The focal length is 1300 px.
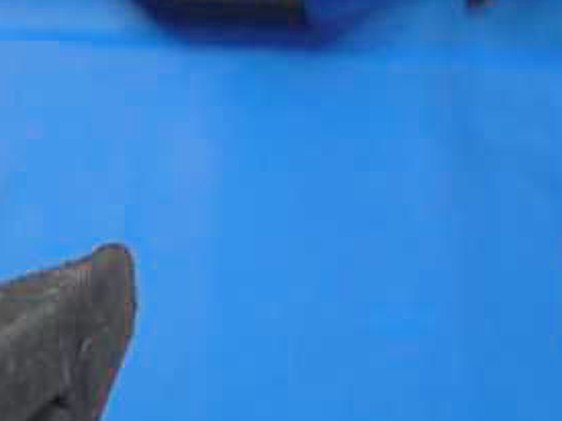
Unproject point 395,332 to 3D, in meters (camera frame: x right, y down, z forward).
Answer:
(0.046, 0.048, 0.517)

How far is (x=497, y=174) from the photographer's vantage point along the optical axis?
58.2cm

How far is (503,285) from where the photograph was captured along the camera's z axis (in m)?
0.54

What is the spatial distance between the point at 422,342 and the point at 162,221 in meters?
0.12

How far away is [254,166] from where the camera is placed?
0.58 metres

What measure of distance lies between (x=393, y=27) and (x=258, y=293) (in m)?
0.18

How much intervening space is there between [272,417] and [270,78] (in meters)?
0.19

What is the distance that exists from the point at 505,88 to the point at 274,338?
192 millimetres

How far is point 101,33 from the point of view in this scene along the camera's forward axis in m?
0.63

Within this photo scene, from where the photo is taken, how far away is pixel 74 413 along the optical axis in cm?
14.6

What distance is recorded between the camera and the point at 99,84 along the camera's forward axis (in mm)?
605

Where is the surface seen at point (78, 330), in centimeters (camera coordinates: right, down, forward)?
(-2.2, 1.3, 14.4)

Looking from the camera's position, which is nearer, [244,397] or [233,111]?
[244,397]

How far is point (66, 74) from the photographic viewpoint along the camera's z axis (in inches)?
23.98

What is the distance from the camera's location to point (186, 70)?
616 mm

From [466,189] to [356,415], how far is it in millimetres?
134

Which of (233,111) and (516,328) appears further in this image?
(233,111)

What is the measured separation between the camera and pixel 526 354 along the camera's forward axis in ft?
1.68

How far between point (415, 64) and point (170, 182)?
144 mm

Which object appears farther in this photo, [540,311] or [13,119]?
[13,119]

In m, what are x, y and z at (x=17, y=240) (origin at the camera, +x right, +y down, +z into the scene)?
(-0.108, 0.012, 0.537)
